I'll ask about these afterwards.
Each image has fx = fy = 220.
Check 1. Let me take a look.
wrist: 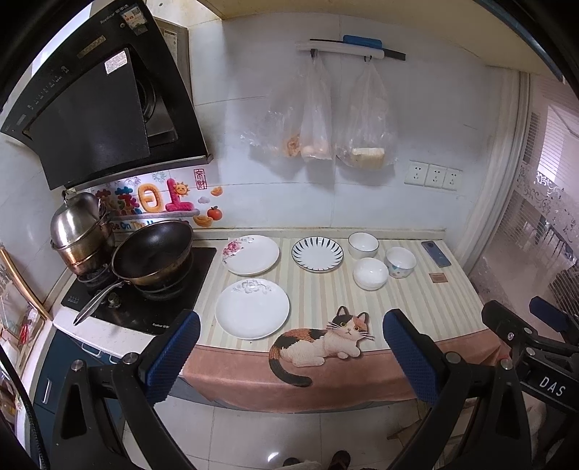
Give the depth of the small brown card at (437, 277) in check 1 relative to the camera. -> About 28 in
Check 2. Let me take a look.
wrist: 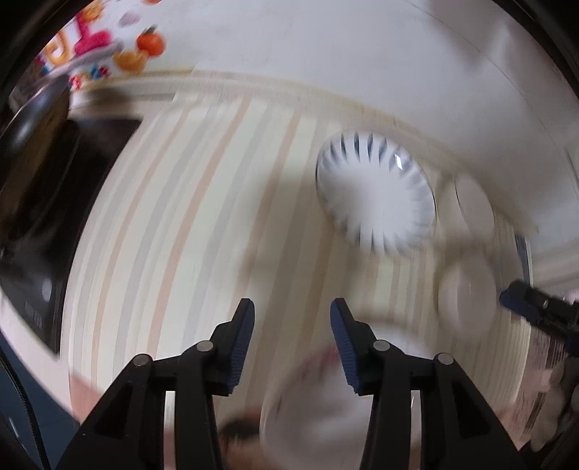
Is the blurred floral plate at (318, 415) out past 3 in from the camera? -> Yes
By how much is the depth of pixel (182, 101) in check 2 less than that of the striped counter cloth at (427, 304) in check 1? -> 13 in
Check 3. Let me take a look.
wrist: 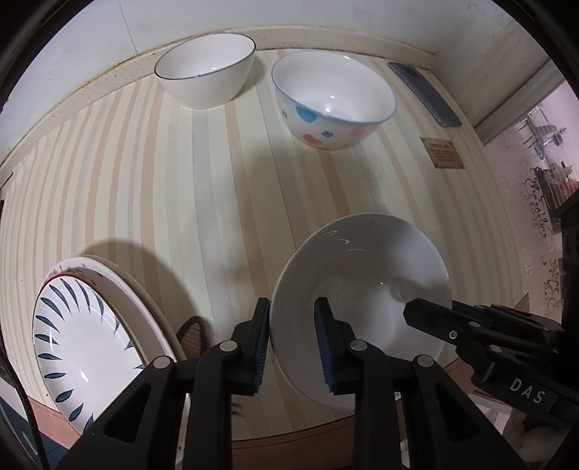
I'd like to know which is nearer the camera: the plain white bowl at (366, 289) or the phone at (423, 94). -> The plain white bowl
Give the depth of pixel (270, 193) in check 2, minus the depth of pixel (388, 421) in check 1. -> -25 in
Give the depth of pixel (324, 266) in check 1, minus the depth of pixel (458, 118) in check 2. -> 21 in
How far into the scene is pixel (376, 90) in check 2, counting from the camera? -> About 10 in
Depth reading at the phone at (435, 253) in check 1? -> About 32 in
